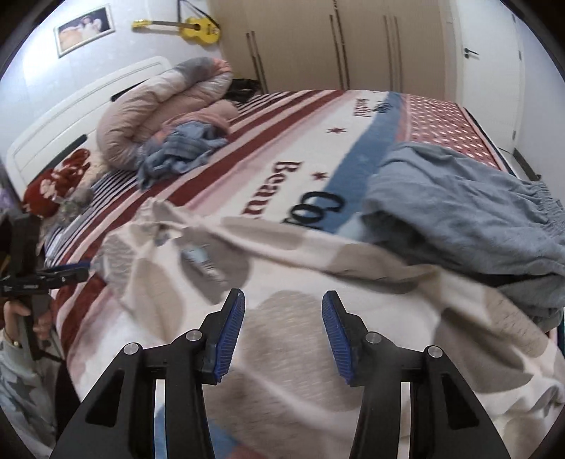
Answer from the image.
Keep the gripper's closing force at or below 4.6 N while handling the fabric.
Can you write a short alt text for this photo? A gripper reaches over a bed strewn with rumpled fabric while a person holds a device at the left.
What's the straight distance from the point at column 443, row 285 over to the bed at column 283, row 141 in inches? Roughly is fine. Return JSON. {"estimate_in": 18}
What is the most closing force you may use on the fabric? 4.6 N
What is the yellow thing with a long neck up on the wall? It looks like a small yellow guitar or ukulele.
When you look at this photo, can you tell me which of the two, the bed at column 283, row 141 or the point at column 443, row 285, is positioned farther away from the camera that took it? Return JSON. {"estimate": "bed at column 283, row 141"}
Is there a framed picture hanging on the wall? Yes, a framed picture hangs on the wall at the upper left.
